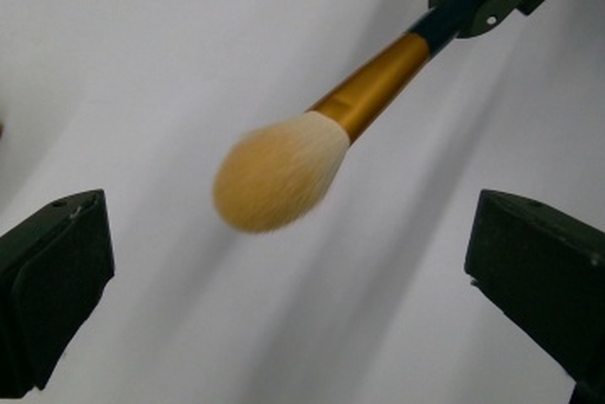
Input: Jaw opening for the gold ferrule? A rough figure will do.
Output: 13 mm
